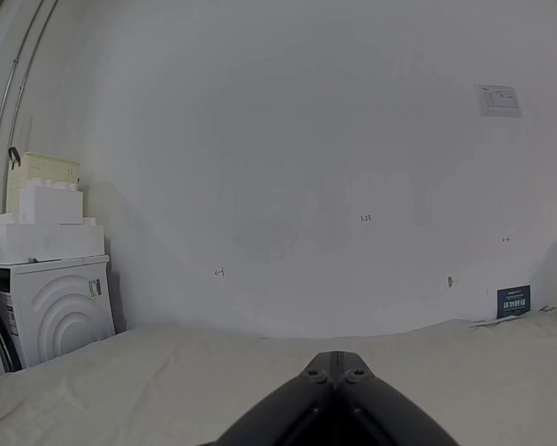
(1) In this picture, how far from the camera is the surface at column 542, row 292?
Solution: The surface at column 542, row 292 sits about 88.1cm away.
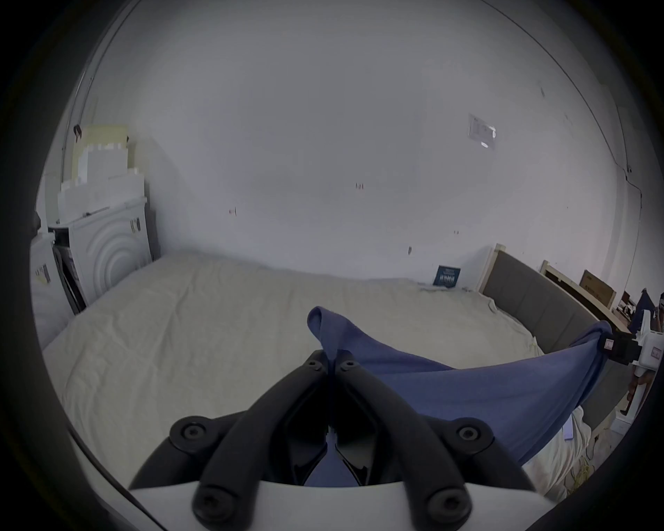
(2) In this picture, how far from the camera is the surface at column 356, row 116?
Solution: The surface at column 356, row 116 sits about 75.4cm away.
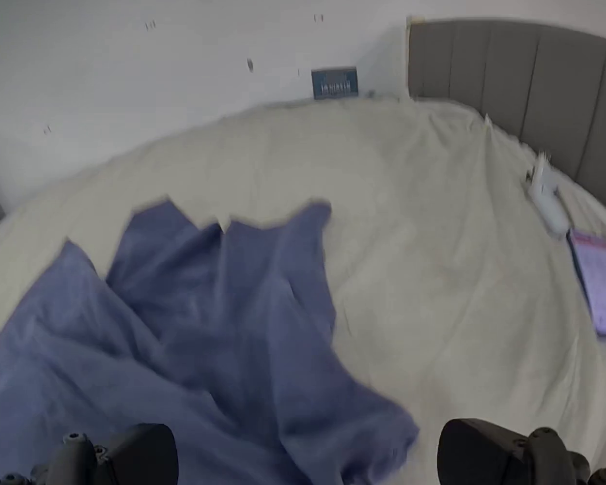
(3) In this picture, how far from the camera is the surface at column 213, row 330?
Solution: The surface at column 213, row 330 sits about 22.7cm away.
